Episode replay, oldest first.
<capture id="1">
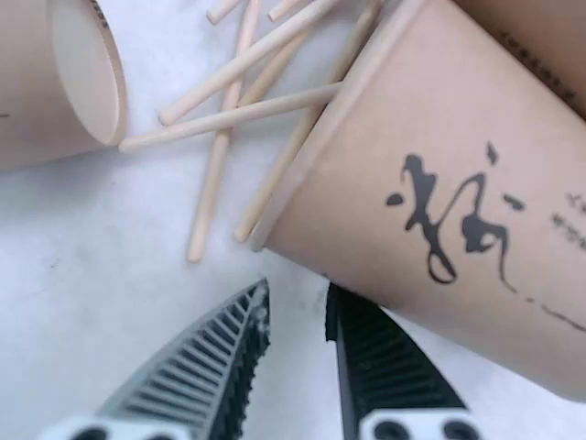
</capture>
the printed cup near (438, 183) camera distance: 3.5 inches
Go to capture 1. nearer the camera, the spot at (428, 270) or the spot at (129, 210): the spot at (428, 270)
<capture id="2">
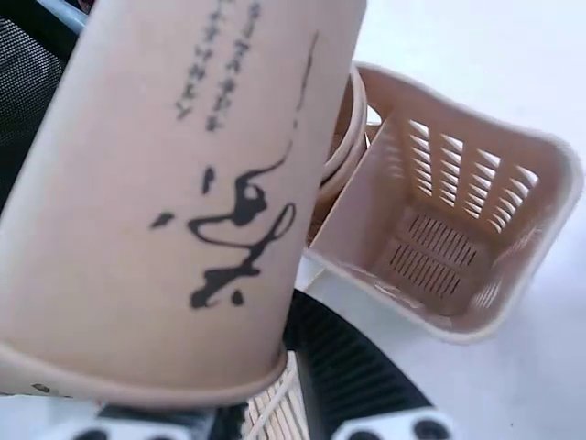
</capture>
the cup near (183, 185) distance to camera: 4.3 inches
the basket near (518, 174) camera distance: 6.7 inches
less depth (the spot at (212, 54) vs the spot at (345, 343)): the spot at (212, 54)
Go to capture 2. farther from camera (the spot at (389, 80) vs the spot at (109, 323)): the spot at (389, 80)
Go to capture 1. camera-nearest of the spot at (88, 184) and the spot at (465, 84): the spot at (465, 84)
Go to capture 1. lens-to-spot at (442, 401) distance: 3.2 inches
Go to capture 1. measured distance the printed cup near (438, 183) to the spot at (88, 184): 5.3 inches
